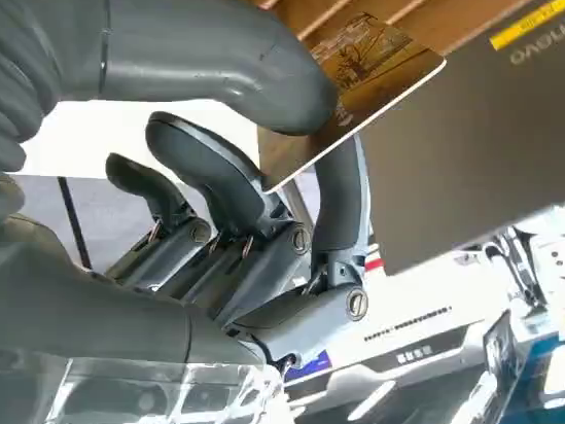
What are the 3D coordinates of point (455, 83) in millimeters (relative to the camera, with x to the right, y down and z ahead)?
(138, -102, 342)

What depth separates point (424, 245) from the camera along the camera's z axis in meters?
0.322

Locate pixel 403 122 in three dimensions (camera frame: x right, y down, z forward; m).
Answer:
(0.102, -0.074, 0.364)

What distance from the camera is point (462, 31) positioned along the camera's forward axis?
22.6 centimetres

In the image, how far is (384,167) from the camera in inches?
14.33

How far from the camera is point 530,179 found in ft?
0.929

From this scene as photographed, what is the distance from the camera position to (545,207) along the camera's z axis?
0.272 meters

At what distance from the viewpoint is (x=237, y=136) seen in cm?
55.9

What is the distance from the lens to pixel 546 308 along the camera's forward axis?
1847 millimetres

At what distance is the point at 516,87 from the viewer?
1.009ft

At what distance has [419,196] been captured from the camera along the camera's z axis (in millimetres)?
337

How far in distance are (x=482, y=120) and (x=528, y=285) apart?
1.891m

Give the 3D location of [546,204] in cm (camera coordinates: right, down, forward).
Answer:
(17.2, -0.5, 27.2)
